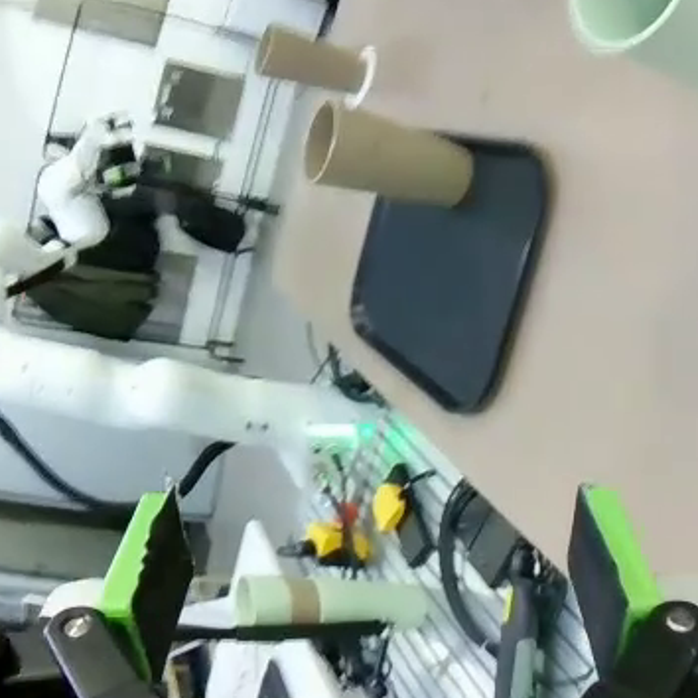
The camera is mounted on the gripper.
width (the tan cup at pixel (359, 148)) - 0.073 meters
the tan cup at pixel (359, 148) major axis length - 0.173 meters
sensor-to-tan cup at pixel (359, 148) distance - 0.649 meters
